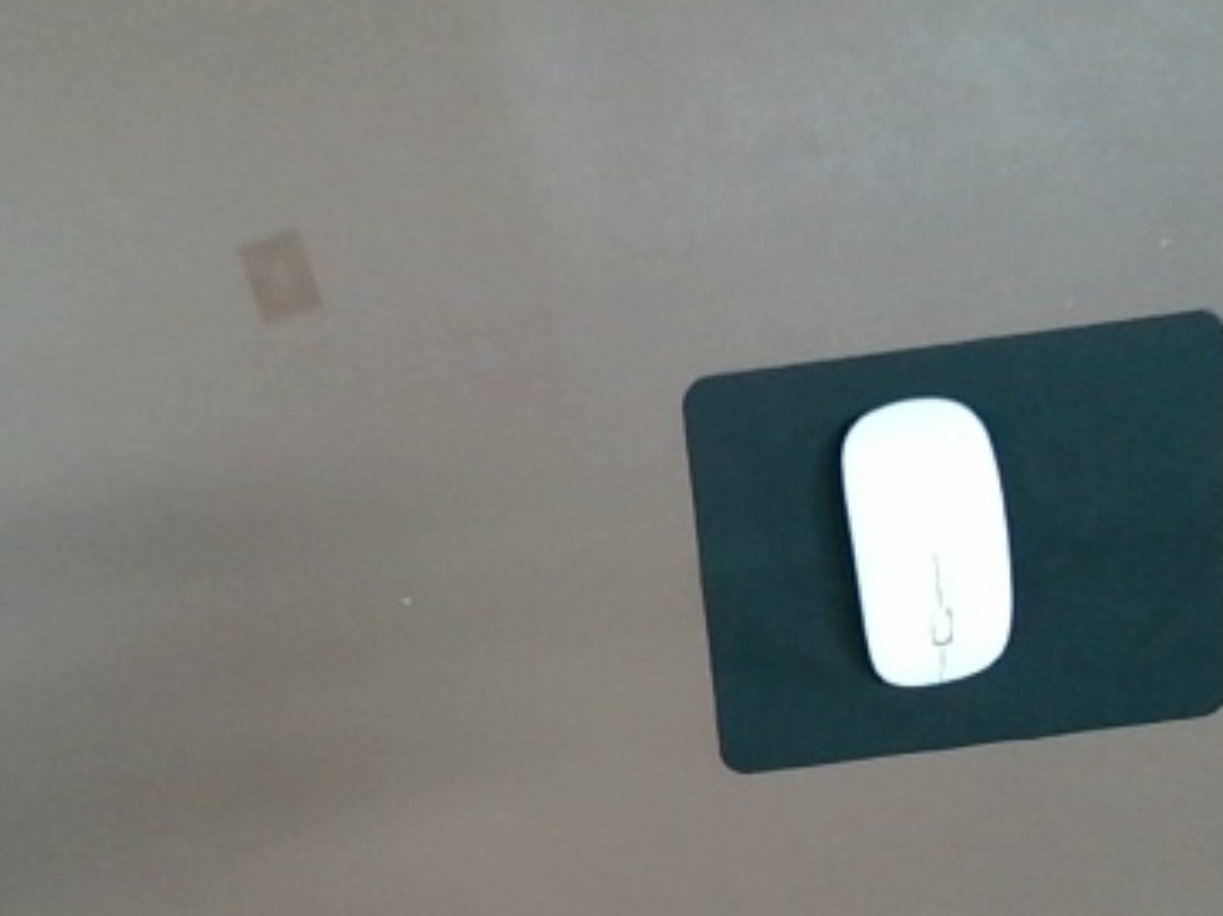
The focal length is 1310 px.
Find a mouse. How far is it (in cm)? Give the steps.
Position in the image: (927, 535)
Endpoints: (909, 399), (949, 680)
Size in pixels = √((949 - 909)² + (680 - 399)²) = 284 px
True size ≈ 11.1 cm
Distance = focal length × true size / size in pixels = 1310 × 11.1 / 284 = 51.2 cm
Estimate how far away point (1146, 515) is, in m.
0.51
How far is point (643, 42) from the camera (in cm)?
47.3
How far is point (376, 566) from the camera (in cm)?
52.3
